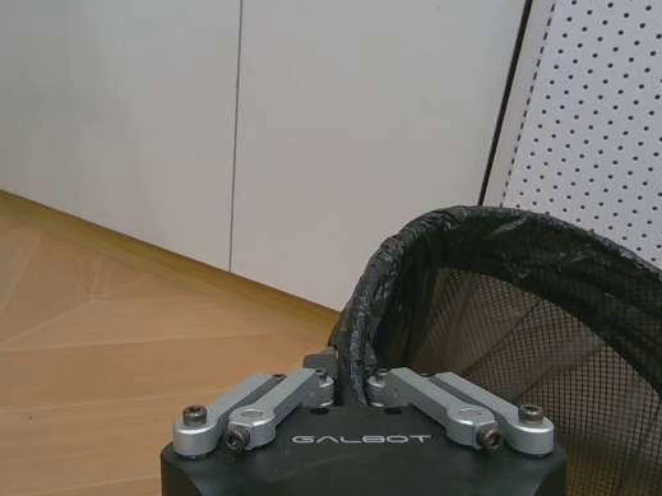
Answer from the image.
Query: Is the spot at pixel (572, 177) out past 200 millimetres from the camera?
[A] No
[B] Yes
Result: [B]
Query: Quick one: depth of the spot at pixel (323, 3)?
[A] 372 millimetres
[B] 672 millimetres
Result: [B]
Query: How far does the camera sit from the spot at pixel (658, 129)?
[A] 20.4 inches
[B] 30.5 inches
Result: [A]
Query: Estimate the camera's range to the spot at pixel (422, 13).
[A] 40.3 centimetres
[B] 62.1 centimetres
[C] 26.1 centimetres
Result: [B]
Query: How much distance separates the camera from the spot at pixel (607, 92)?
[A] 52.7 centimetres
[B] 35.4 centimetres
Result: [A]
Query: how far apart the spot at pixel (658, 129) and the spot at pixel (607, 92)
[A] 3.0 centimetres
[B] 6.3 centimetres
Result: [B]
